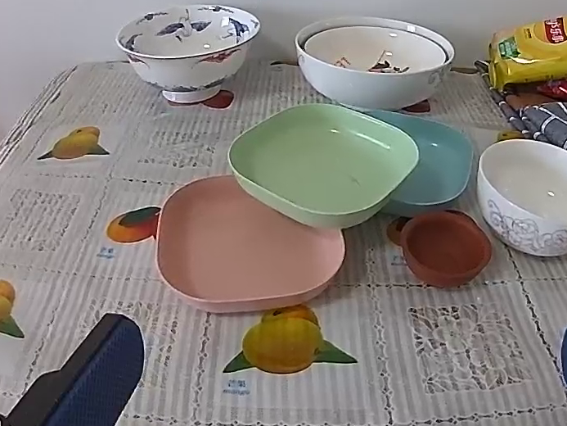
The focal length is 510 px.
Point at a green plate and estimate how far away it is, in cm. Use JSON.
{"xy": [322, 165], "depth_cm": 44.4}
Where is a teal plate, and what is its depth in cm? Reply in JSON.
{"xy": [445, 165], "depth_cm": 50.3}
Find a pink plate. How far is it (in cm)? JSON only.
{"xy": [227, 251], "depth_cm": 39.5}
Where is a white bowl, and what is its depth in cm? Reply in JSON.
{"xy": [546, 199], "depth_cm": 44.6}
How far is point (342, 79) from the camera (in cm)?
54.8
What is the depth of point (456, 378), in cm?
31.8
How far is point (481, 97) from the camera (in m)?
0.665
